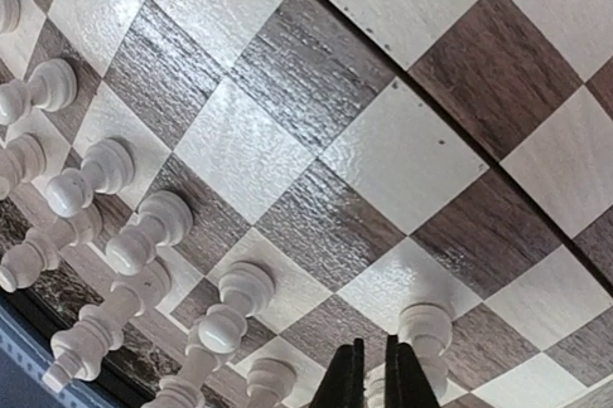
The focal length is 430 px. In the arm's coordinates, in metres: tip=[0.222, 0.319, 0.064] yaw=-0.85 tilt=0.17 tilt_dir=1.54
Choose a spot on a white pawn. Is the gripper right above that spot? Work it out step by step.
White pawn: pixel (109, 166)
Where the gripper would land: (385, 296)
Gap right in the image ≈ -0.078 m
Gap up in the image ≈ 0.039 m
Image right, in the arm's axes = (cos(yaw), sin(yaw)) = (cos(-0.85), sin(-0.85)) = (0.660, -0.751)
Image up, in the arm's axes = (-sin(yaw), cos(yaw)) = (0.751, 0.660)
Move = gap right × image right + gap up × image up = -0.078 × (0.660, -0.751) + 0.039 × (0.751, 0.660) = (-0.022, 0.084) m
New position = tip + move = (0.222, 0.319) + (-0.022, 0.084) = (0.200, 0.403) m
Length of the move = √((-0.022)² + 0.084²) = 0.087 m
Lined up (within 0.02 m)? 0.087 ≥ 0.02, so no
